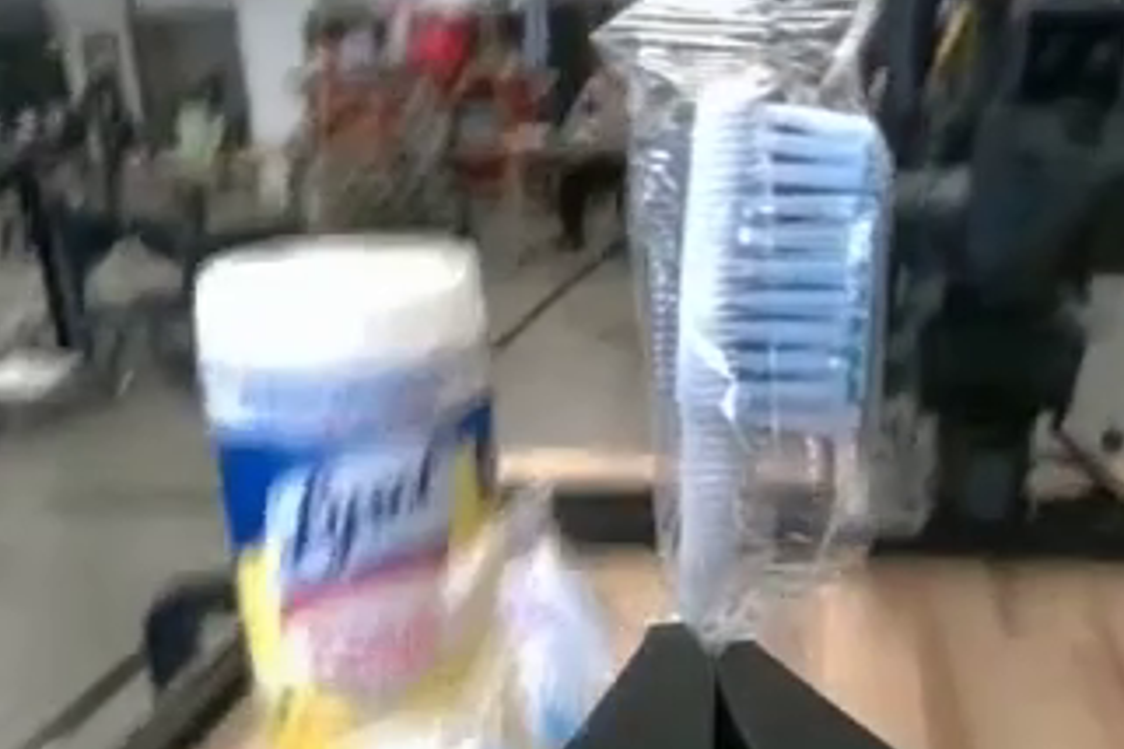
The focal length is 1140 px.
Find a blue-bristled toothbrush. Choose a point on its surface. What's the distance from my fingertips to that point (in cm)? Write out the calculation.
Where the fingertips would meet: pixel (703, 680), depth ≈ 11.0 cm
Blue-bristled toothbrush: pixel (779, 295), depth ≈ 8.9 cm
Ahead = object depth − fingertip depth = 8.9 − 11.0 = -2.1 cm
Right of the fingertips ≈ 0.4 cm
Down from the fingertips ≈ -3.4 cm
Distance = √(ahead² + right² + down²) = √((-2.1)² + 0.4² + (-3.4)²) = 4.0 cm
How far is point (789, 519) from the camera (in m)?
0.091
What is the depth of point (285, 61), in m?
4.177
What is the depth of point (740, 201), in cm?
9.0
